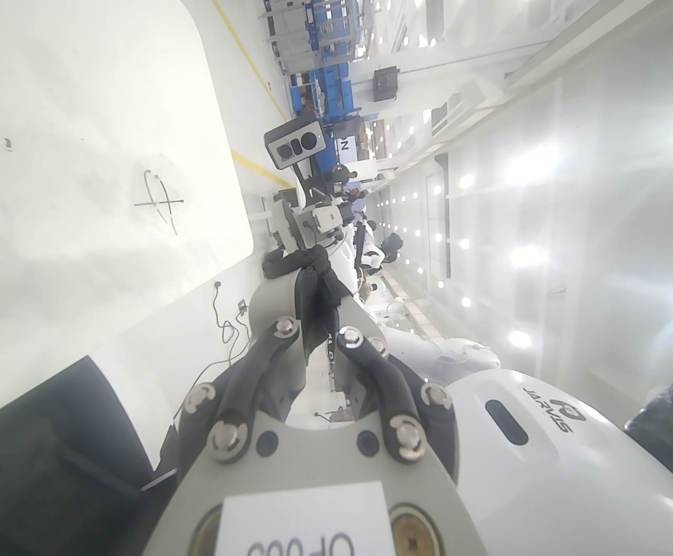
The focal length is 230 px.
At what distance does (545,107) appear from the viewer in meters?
3.600

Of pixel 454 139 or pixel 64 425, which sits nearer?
pixel 64 425

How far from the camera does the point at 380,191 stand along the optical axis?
6939 mm

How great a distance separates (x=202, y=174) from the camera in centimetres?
51.7

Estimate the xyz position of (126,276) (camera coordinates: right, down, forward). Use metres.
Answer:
(-0.262, 0.000, 0.312)

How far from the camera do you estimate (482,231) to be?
189.43 inches

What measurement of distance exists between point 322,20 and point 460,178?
396.1cm

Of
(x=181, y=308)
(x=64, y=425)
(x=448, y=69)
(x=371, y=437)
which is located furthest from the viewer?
(x=448, y=69)

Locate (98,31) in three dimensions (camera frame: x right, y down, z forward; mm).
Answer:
(-308, -334, 320)

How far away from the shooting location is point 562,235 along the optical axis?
3.497 metres

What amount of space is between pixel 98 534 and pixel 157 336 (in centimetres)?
79.2

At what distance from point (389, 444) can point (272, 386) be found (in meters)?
0.042

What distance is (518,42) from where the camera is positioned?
12.100 ft

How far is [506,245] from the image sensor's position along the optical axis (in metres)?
4.354

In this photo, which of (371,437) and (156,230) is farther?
(156,230)

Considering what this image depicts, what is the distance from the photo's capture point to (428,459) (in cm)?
5.8

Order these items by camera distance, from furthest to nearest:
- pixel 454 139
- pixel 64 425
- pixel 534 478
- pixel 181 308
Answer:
pixel 454 139
pixel 181 308
pixel 64 425
pixel 534 478

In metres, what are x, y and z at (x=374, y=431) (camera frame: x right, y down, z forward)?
(0.014, 0.042, 0.064)

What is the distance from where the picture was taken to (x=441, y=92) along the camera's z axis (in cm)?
433.5

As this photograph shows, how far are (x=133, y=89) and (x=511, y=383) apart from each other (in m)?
0.747

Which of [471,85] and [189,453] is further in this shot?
[471,85]

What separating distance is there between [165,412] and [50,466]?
0.293m

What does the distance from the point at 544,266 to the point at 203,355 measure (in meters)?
4.917
